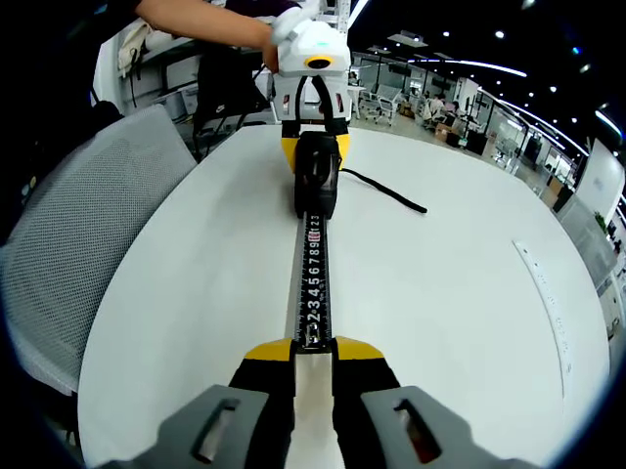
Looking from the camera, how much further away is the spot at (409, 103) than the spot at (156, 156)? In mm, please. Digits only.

3947

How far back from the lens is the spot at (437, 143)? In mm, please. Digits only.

3274

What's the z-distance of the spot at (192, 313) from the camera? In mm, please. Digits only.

147

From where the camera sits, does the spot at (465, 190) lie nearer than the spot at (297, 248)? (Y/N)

N

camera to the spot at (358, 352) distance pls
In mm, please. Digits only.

87

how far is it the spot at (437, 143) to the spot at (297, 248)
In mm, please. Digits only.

4389

